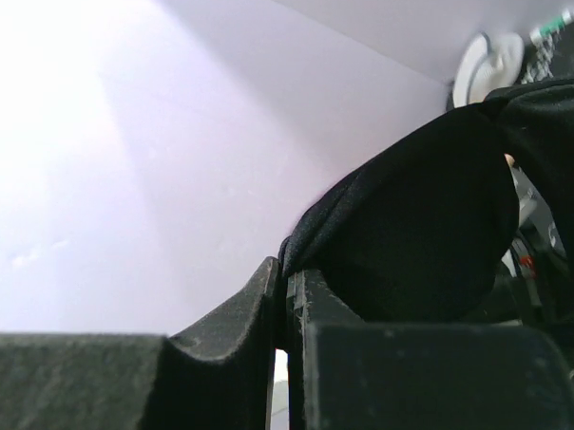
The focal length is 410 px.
> Pixel 348,207 nearer to the lens than pixel 218,177?
A. No
B. Yes
B
> Which one is less deep in the scene, pixel 364,195 or pixel 422,82?
A. pixel 364,195
B. pixel 422,82
A
> At what distance from the camera does pixel 394,161 appear?
A. 16.0 cm
B. 32.2 cm
A
> For this image, determine the depth of pixel 483,401.
A. 8.4 cm
B. 6.0 cm
C. 4.2 cm
D. 3.0 cm
D
> How far does pixel 422,82 sit from pixel 348,207?
A. 93.5 cm
B. 191.5 cm
A
> Along the viewing direction, how far away is pixel 40,300?
A. 72.5 cm
B. 51.6 cm
C. 36.7 cm
D. 26.1 cm
A
> Distance from pixel 40,300 to pixel 218,177?
A. 17.2 cm
B. 37.7 cm
B
